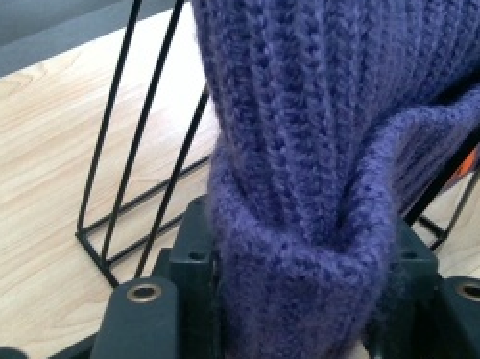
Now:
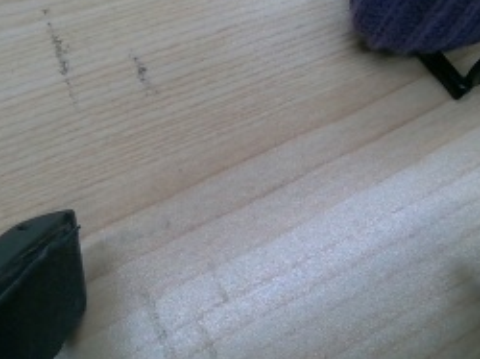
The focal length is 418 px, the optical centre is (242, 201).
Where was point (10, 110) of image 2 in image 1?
out of view
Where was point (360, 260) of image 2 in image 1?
out of view
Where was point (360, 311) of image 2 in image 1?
out of view
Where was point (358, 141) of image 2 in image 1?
out of view
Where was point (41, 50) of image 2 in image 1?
out of view
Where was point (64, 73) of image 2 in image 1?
out of view
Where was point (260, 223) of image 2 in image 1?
out of view
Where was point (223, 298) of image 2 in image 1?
out of view
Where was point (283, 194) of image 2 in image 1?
out of view
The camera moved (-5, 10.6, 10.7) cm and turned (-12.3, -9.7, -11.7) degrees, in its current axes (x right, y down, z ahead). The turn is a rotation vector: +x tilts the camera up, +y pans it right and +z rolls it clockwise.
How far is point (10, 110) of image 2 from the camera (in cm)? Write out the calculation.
In image 1: out of view, so can't triangulate
Depth ≈ 12.1 cm
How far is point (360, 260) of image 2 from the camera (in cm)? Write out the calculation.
In image 1: out of view, so can't triangulate
Depth ≈ 10.2 cm
